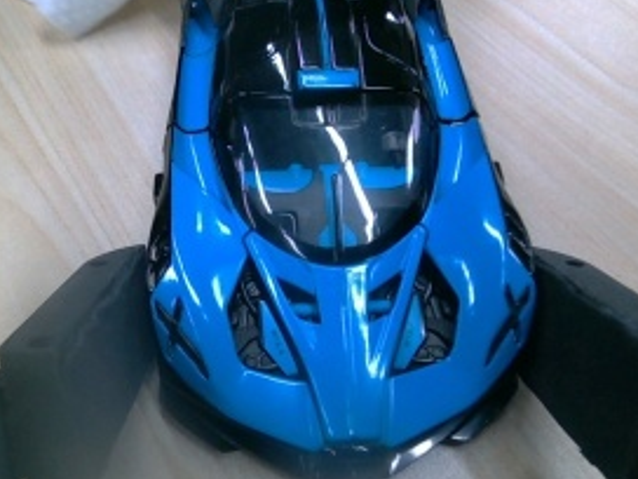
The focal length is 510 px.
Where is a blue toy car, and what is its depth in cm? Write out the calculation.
Location: (343, 289)
Edges: (155, 223), (519, 223)
Size in pixels = 519 − 155 = 364 px
Real size ≈ 5.7 cm
Depth = focal length × real size ÷ size in pixels = 510 × 5.7 ÷ 364 = 8.0 cm
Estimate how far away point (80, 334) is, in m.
0.067
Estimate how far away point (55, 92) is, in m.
0.144
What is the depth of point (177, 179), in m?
0.085
